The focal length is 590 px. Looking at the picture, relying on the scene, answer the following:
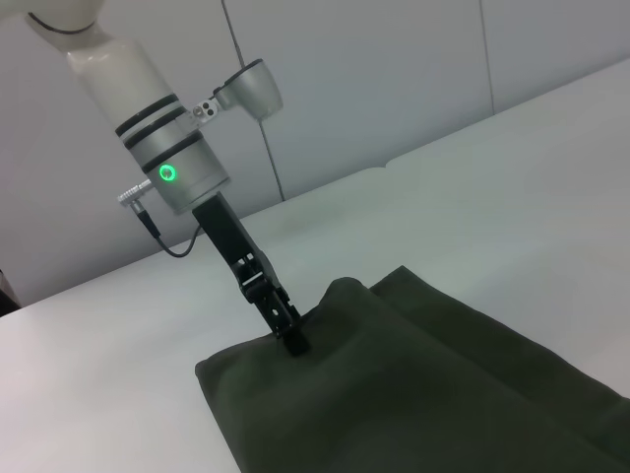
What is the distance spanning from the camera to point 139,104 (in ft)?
1.462

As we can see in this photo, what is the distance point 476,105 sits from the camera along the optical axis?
3.194 feet

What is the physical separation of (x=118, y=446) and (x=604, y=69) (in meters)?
0.966

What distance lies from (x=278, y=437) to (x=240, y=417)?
0.043 metres

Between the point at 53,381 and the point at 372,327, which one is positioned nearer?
the point at 372,327

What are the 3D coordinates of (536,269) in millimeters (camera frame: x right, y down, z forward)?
(202, 29, 560)

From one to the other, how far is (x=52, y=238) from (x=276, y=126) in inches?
13.40

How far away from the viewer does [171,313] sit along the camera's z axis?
2.191 feet

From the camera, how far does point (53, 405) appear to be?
56.6cm

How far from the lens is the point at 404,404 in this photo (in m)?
0.441

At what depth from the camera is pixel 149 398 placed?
53.8 centimetres

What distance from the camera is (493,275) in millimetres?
569

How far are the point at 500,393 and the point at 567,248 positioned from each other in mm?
212

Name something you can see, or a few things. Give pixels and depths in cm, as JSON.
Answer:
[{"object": "shirt", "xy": [413, 393], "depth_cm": 44.9}, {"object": "grey panelled wall", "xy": [374, 68], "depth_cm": 88.5}]

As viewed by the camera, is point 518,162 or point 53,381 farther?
point 518,162

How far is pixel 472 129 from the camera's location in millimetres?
946

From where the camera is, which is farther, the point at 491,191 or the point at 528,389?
the point at 491,191

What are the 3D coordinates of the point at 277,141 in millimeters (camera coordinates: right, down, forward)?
(-63, -142, 869)
